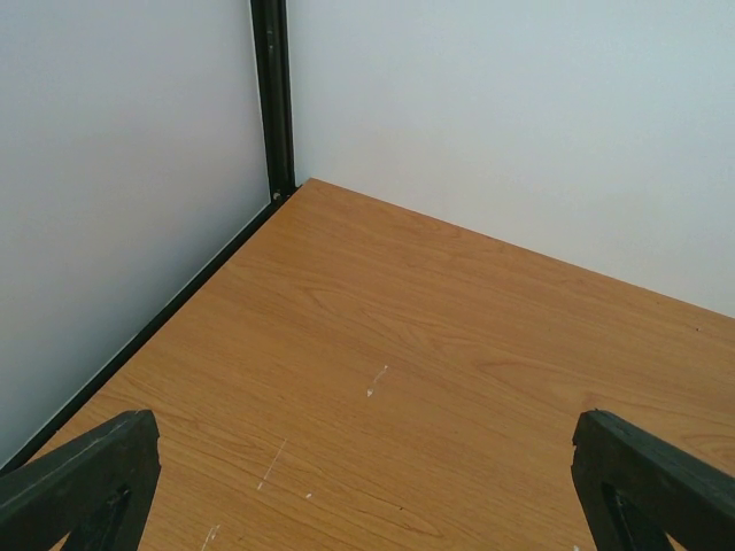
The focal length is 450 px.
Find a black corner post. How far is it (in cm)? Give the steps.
Position in the image: (277, 71)
Endpoints: (261, 102), (290, 100)
Apparent span = √((290 − 261)² + (102 − 100)²) = 29 px
True span ≈ 3.7 cm
Depth = focal length × true span / apparent span = 450 × 3.7 / 29 = 57.4 cm
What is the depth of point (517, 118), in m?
0.485
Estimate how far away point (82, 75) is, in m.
0.359
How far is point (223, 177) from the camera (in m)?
0.568
